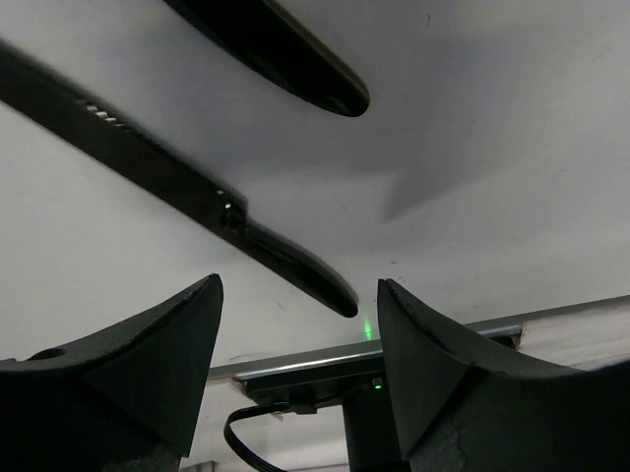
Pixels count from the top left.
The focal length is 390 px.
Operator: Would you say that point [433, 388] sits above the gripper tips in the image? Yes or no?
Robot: No.
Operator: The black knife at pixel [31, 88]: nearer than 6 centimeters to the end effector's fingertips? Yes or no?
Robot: No.
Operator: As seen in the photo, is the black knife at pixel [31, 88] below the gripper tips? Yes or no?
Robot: No.
